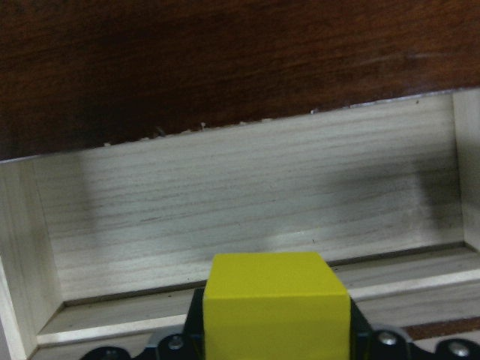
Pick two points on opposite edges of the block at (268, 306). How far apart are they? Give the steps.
True span ≈ 5.4 cm
Endpoints: (203, 306), (349, 306)
Apparent span = 349 − 203 = 146 px
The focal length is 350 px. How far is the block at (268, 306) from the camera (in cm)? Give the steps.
Depth = focal length × true span / apparent span = 350 × 5.4 / 146 = 12.9 cm
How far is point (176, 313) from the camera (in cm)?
23.4
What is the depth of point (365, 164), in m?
0.249
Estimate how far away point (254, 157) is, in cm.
24.9
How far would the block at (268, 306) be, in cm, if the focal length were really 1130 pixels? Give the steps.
Depth = focal length × true span / apparent span = 1130 × 5.4 / 146 = 41.8 cm
